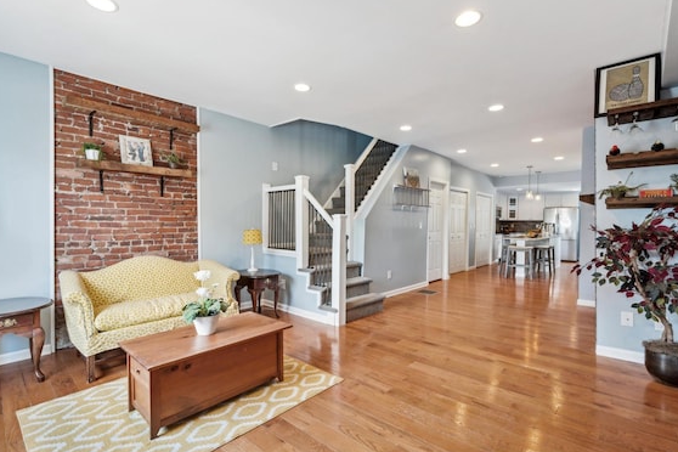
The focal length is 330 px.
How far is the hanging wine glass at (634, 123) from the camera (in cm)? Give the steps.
Endpoints: (635, 111), (635, 134)
Real span ≈ 19.3 cm
Span in pixels = 134 - 111 = 23 px
Depth = focal length * real span / span in pixels = 330 * 19.3 / 23 = 276.9 cm
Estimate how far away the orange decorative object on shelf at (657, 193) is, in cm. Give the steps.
Endpoints: (639, 193), (672, 192)
Real span ≈ 27.9 cm
Span in pixels = sqrt((672 - 639)^2 + (193 - 192)^2) = 33 px
Depth = focal length * real span / span in pixels = 330 * 27.9 / 33 = 279.0 cm
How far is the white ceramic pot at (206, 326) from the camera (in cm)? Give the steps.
Endpoints: (192, 322), (218, 322)
Real span ≈ 17.7 cm
Span in pixels = 218 - 192 = 26 px
Depth = focal length * real span / span in pixels = 330 * 17.7 / 26 = 224.7 cm
